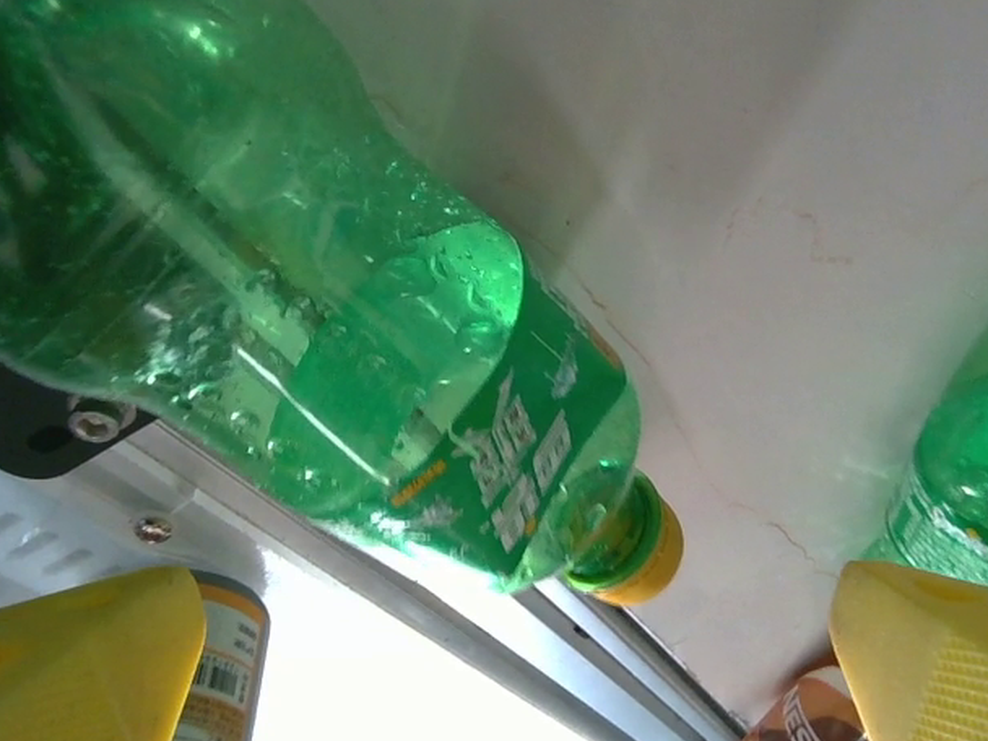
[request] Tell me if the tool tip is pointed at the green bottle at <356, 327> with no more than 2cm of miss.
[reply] no
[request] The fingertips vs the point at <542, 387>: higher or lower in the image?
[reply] The fingertips are lower in the image.
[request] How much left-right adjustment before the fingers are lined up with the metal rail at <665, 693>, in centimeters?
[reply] About 7.4cm to the right, I think.
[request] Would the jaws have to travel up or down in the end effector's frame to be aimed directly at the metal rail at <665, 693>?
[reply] Move the gripper down.
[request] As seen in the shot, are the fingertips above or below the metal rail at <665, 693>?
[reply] In the shot, the fingertips are above the metal rail at <665, 693>.
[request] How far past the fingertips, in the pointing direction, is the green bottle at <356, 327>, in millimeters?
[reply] 16mm ahead.
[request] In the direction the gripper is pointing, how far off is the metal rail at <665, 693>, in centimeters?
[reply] 13.3cm forward.
